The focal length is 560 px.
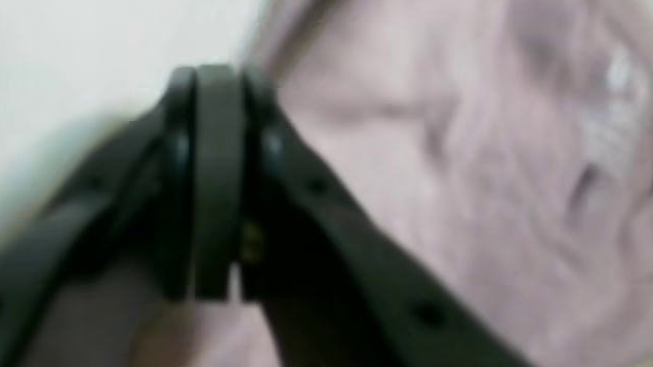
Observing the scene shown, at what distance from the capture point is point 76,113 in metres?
0.117

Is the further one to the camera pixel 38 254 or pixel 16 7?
pixel 16 7

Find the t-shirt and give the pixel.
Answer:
(492, 98)

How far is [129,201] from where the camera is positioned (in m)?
0.081

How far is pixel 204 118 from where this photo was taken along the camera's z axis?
9.6cm

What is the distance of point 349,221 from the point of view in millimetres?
82

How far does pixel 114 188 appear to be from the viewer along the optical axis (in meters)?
0.080

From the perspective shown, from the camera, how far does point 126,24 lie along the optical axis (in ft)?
0.390

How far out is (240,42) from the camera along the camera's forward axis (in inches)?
5.45

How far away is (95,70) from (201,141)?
1.66 inches

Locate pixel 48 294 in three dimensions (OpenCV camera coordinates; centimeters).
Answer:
(-3.2, 1.3, 6.1)

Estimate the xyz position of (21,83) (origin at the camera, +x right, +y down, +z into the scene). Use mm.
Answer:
(-65, -21, 107)

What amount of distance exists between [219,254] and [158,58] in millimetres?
54

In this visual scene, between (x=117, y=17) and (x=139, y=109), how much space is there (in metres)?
0.022

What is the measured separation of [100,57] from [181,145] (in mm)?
41

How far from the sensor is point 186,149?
9.4 centimetres

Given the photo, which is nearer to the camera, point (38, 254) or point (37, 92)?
point (38, 254)
